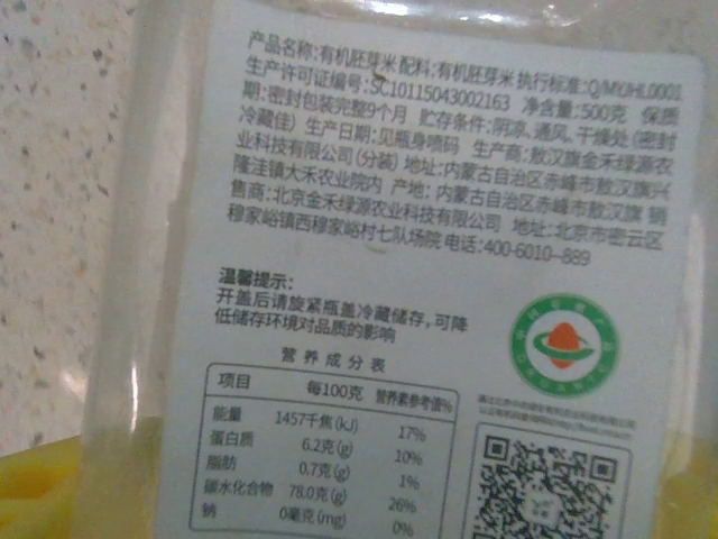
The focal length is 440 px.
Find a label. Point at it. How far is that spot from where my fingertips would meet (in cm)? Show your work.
Where the fingertips would meet: pixel (367, 437), depth ≈ 9.3 cm
Label: pixel (430, 298), depth ≈ 10.9 cm
Forward = object depth − fingertip depth = 10.9 − 9.3 = 1.6 cm
Right of the fingertips ≈ 1.6 cm
Down from the fingertips ≈ -2.9 cm
Total distance = √(forward² + right² + down²) = √(1.6² + 1.6² + (-2.9)²) = 3.7 cm
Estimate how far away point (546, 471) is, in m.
0.108
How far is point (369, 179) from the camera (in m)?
0.108
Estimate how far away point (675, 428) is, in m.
0.110
